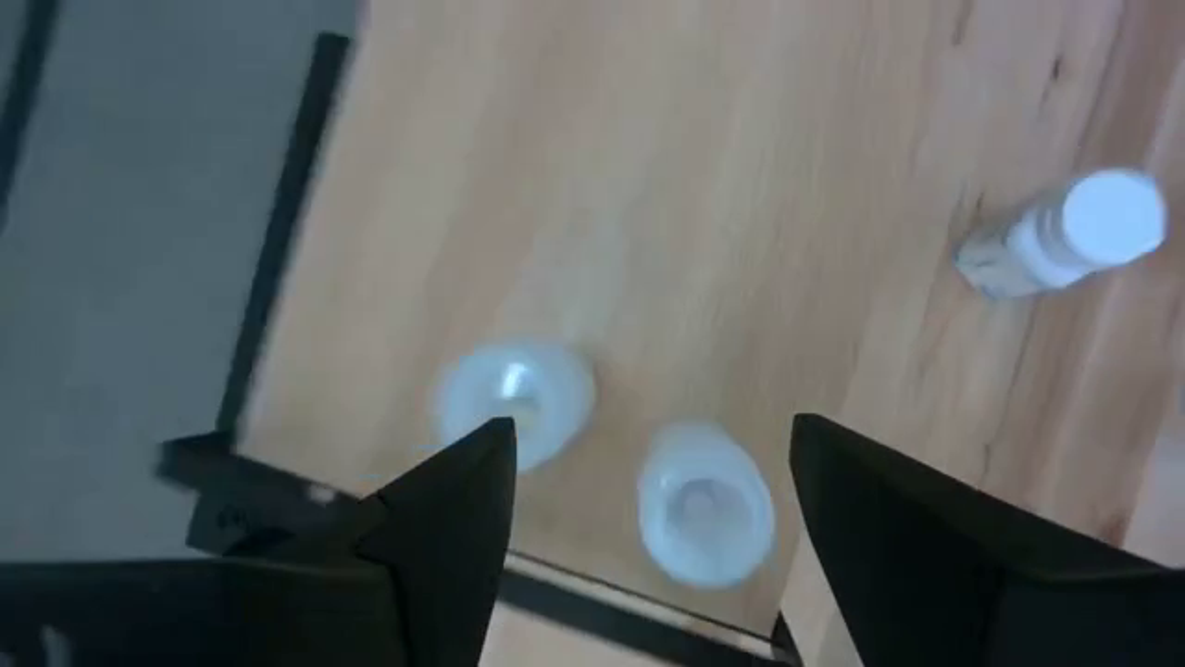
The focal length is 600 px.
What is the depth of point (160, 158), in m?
1.22
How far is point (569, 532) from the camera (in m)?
0.20
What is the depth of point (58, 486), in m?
1.25
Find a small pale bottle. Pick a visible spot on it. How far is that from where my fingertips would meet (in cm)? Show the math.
Where the fingertips would meet: pixel (653, 444), depth ≈ 11.0 cm
Small pale bottle: pixel (1087, 225), depth ≈ 24.4 cm
Forward = object depth - fingertip depth = 24.4 - 11.0 = 13.4 cm
Right of the fingertips ≈ 19.2 cm
Down from the fingertips ≈ -6.6 cm
Straight-line distance = sqrt(forward^2 + right^2 + down^2) = sqrt(13.4^2 + 19.2^2 + (-6.6)^2) = 24.3 cm
